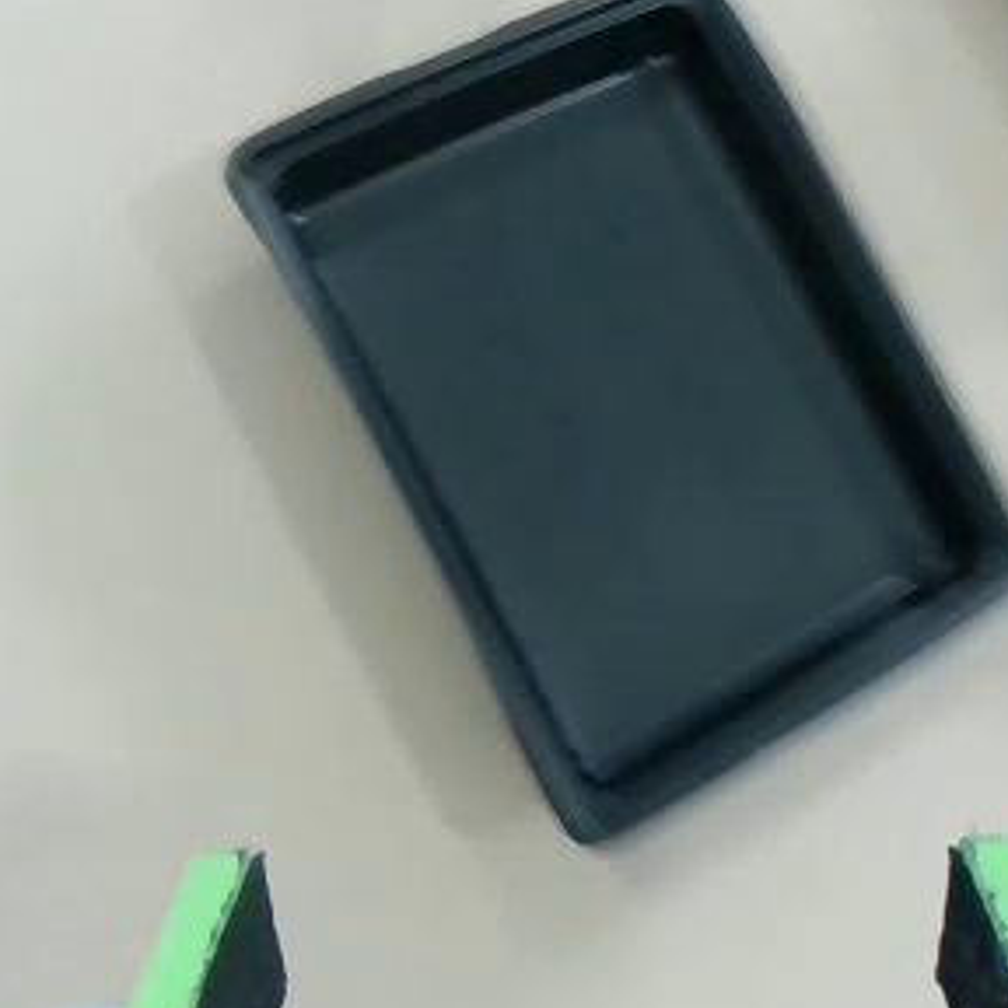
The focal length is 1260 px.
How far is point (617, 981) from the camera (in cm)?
31.2
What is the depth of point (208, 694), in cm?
30.0
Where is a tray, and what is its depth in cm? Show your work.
Position in the image: (575, 260)
Endpoints: (462, 49), (810, 716)
Apparent size = sqrt((810 - 462)^2 + (716 - 49)^2) = 752 px
Actual size ≈ 18.6 cm
Distance from the camera = focal length * actual size / apparent size = 1260 * 18.6 / 752 = 31.2 cm
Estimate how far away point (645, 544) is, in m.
0.326
